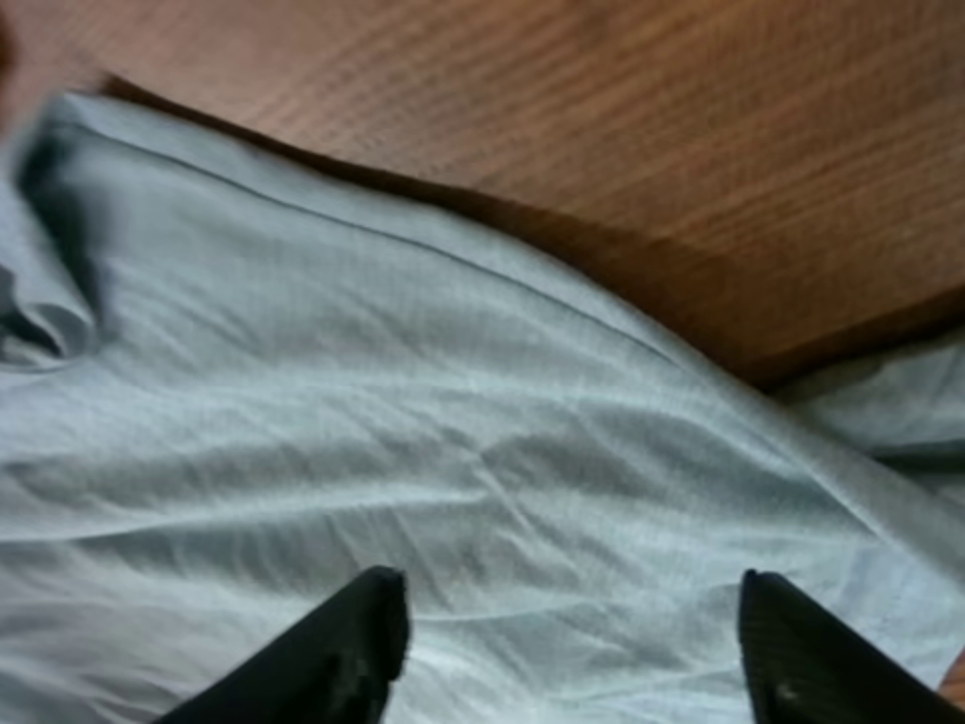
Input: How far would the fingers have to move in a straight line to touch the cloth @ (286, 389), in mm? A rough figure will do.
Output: 109
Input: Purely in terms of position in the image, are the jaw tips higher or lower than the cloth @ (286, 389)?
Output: lower
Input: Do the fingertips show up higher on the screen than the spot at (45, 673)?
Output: yes
